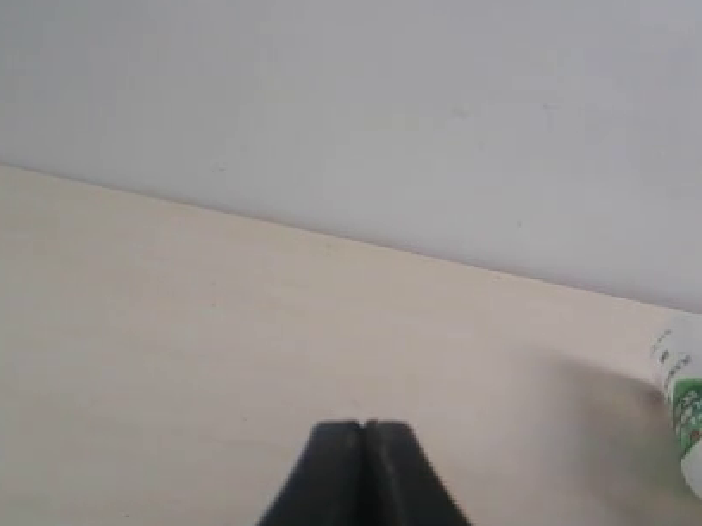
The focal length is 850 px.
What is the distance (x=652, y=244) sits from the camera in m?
0.750

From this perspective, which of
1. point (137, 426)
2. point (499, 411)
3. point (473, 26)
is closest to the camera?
point (137, 426)

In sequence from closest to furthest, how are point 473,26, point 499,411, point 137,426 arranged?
point 137,426 < point 499,411 < point 473,26

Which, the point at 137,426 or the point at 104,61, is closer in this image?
the point at 137,426

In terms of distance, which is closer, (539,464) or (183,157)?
(539,464)

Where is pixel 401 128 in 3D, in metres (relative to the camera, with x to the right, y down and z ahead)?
(0.041, -0.110, 0.693)

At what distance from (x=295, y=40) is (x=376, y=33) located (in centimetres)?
6.3

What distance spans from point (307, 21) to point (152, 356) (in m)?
0.291

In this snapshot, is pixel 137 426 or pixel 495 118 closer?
pixel 137 426

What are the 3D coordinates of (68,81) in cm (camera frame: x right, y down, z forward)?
(-22.1, -14.2, 67.0)

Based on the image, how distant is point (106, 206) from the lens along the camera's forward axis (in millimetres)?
678

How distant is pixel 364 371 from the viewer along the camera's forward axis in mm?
548

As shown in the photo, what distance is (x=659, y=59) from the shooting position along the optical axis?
66.9 cm

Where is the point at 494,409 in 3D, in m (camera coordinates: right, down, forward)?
(0.091, 0.093, 0.540)

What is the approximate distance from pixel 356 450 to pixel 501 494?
38.6 cm

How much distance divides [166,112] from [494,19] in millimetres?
268

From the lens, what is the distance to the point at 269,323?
0.573 meters

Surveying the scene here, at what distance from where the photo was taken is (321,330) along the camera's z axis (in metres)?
0.582

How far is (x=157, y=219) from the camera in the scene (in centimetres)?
67.7

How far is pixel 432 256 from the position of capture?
2.460 ft

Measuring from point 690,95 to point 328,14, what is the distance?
11.74 inches

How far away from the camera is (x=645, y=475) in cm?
51.5

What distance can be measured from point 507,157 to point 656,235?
15.6cm
